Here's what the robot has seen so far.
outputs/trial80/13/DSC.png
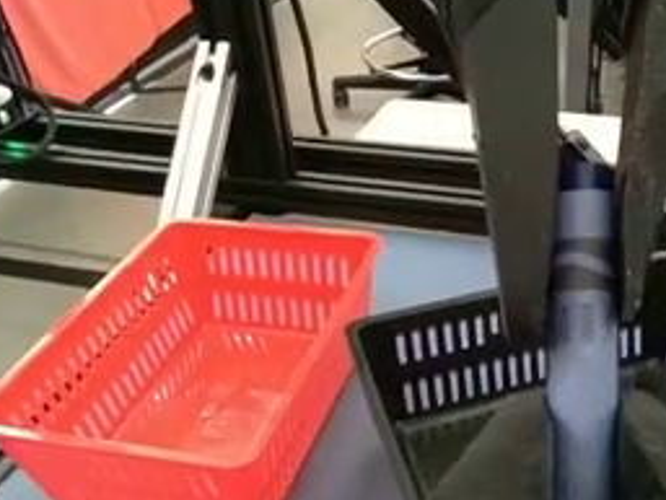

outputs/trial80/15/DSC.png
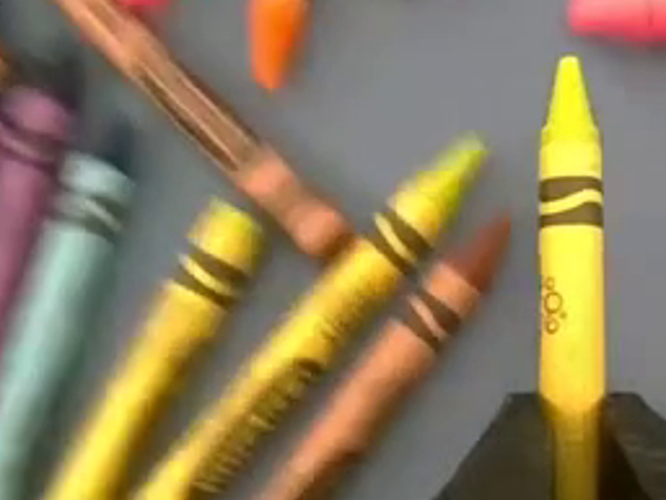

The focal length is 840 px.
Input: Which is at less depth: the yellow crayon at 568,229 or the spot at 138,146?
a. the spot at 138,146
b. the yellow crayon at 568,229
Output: b.
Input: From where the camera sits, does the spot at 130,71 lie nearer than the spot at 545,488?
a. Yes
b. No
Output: b.
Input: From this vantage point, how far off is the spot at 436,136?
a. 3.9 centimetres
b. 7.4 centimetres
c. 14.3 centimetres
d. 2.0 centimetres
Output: c.
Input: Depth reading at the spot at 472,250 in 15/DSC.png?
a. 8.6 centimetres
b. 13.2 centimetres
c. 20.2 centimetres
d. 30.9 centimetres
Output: b.
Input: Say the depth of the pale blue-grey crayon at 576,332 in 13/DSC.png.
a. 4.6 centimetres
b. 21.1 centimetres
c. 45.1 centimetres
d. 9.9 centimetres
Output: d.
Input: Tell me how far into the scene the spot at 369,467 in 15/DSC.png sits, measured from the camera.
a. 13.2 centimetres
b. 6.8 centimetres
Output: a.
